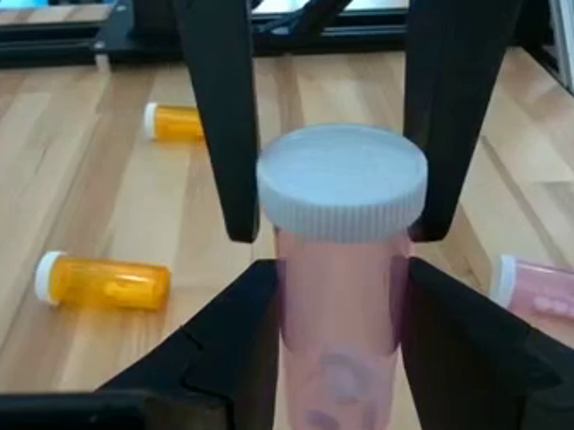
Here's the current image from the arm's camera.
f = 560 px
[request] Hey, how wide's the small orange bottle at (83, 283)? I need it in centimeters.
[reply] 2.2cm
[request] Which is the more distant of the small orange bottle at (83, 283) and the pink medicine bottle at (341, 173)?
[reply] The small orange bottle
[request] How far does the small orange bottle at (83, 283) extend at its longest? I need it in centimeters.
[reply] 6.7cm
